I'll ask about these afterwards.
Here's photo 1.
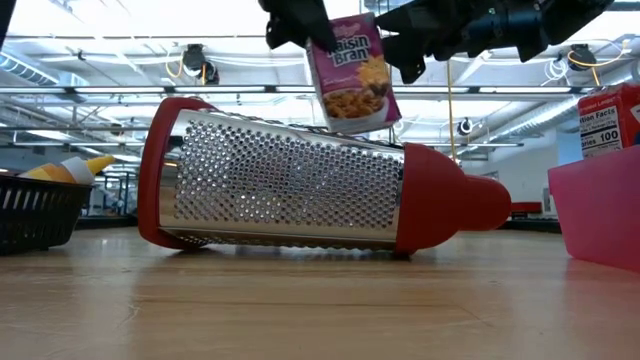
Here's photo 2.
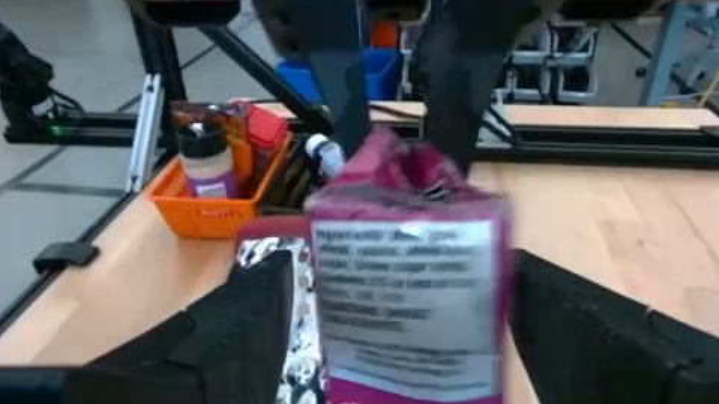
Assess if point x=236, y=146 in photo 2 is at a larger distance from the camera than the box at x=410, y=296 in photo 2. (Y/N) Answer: Y.
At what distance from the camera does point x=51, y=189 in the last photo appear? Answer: About 2.306 metres.
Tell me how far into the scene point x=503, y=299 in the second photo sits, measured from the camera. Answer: About 0.098 metres.
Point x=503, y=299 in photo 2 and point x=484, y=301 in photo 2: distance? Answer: About 0.004 metres.
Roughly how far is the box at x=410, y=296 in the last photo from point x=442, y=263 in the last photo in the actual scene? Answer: About 0.010 metres.
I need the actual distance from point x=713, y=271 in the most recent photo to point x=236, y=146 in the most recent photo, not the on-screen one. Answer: About 0.464 metres.
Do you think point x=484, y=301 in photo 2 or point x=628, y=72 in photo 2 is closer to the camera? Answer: Point x=484, y=301 in photo 2.
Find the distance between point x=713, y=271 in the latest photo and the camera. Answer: About 0.438 metres.
